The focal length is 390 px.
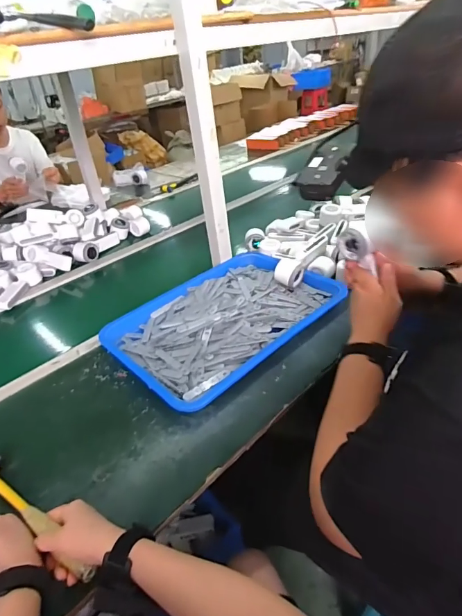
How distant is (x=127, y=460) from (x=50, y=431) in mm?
168

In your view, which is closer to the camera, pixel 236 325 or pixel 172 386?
pixel 172 386

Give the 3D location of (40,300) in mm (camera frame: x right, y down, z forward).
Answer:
(-545, -21, 1115)

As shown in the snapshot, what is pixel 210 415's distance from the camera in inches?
26.21

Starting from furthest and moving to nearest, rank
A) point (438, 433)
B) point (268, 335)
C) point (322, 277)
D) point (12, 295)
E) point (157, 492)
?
point (12, 295), point (322, 277), point (268, 335), point (157, 492), point (438, 433)

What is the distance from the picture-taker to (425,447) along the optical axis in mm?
456

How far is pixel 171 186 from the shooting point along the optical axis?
1.76 m

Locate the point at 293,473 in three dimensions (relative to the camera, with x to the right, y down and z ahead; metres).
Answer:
(0.111, 0.294, 0.692)

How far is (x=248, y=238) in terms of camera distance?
110.5 cm

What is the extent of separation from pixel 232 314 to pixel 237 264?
0.25 meters

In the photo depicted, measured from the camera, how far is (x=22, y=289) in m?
1.07

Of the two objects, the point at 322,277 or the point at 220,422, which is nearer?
the point at 220,422

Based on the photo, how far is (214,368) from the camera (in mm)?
716

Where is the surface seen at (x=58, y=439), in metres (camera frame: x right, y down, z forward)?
(-0.291, 0.222, 0.659)

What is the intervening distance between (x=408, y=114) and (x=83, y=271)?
1043 millimetres

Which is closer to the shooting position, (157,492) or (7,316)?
(157,492)

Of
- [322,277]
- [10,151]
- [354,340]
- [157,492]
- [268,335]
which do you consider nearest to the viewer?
[157,492]

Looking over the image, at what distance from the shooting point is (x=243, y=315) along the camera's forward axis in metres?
0.81

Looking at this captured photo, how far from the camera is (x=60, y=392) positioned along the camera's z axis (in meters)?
0.74

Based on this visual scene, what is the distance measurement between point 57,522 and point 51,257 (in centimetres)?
84.4

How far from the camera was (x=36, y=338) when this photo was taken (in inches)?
47.57

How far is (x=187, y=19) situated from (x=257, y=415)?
29.39 inches

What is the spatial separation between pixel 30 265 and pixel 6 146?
3.576 feet
